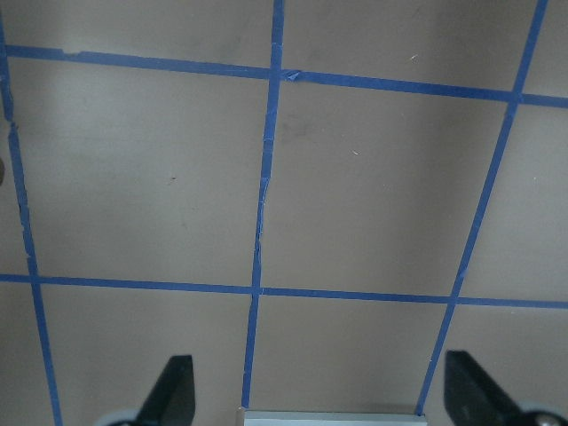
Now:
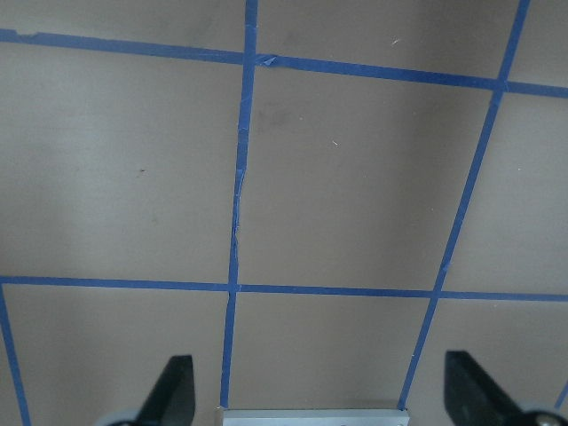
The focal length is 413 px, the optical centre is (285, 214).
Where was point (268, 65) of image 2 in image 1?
[292, 79]
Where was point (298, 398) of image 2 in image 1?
[317, 401]
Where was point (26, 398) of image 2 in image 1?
[58, 394]
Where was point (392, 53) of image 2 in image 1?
[410, 68]
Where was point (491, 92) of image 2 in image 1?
[506, 104]
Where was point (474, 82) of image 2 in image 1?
[489, 94]
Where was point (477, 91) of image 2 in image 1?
[493, 103]
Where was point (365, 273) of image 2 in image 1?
[383, 279]
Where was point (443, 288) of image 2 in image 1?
[460, 294]
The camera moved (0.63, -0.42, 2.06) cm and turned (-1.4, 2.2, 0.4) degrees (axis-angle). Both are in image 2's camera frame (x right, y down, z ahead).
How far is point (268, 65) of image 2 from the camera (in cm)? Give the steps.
Match in image 1: (292, 79)
Lens distortion: small
Corrected for the turn = (292, 79) rotated by (1.4, -2.2, -0.4) degrees = (275, 68)
Shift in x = 275 − 268 = 7 px, too small to triangulate
Estimated depth ≈ 36.0 cm
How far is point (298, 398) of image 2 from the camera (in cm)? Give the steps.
Match in image 1: (317, 401)
Lens distortion: small
Corrected for the turn = (317, 401) rotated by (1.4, -2.2, -0.4) degrees = (302, 388)
Shift in y = 388 − 398 = -10 px
Pixels from centre = 388 − 214 = 174 px
Depth = (focal length × move down − pixels from centre × move ahead) / shift = (413 × (-0.42) − 174 × 2.06) / (-10) = (-173.46 − 358.44) / (-10) = -531.9 / (-10) = 53.2 cm
